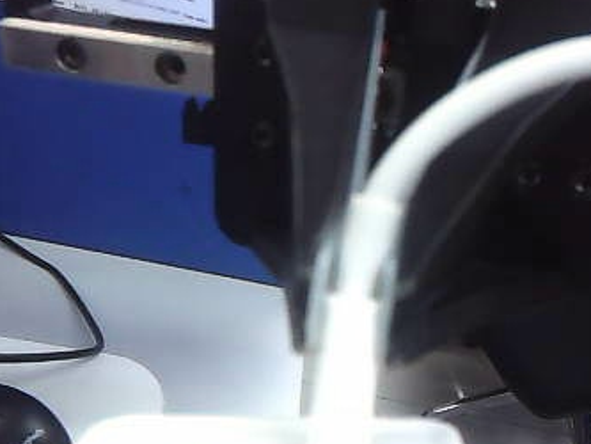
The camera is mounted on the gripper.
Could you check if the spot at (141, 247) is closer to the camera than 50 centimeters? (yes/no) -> no
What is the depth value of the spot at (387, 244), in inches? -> 3.4 inches
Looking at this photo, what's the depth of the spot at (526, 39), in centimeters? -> 12.8 centimeters
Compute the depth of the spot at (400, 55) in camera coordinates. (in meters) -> 0.154 meters
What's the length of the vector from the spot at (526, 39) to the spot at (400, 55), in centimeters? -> 3.1 centimeters
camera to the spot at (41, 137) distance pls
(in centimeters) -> 75.0 centimeters
